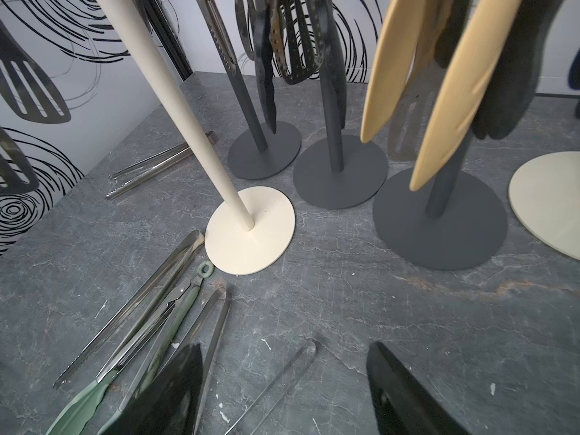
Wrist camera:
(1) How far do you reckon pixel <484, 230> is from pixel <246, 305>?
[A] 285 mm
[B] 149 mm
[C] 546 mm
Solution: A
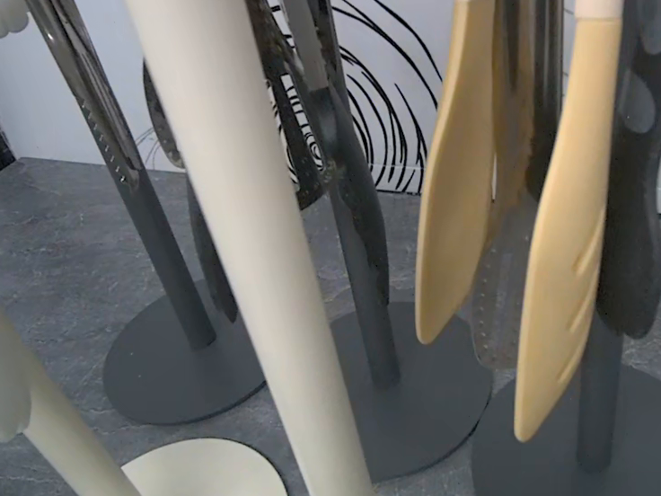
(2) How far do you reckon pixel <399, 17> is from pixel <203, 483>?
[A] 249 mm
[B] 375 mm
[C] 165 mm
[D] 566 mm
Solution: B
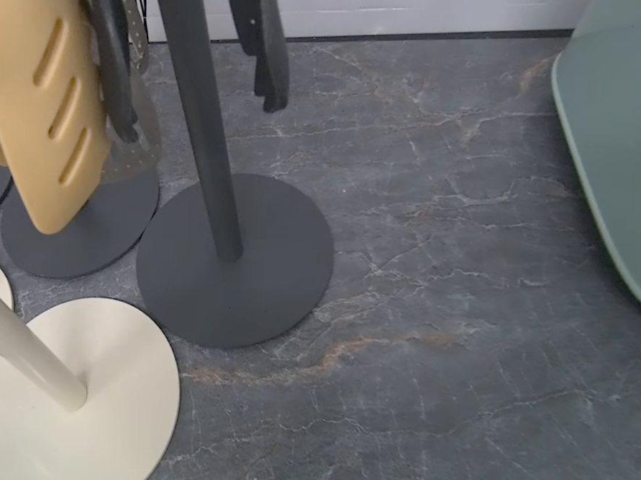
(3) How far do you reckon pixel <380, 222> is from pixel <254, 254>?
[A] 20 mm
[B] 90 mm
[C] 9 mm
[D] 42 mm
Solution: B
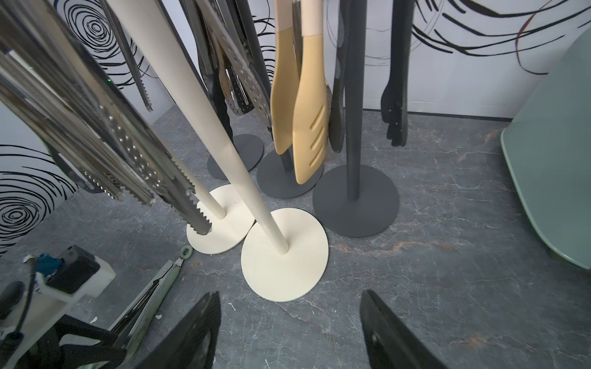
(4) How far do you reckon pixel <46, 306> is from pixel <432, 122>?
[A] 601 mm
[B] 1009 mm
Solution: A
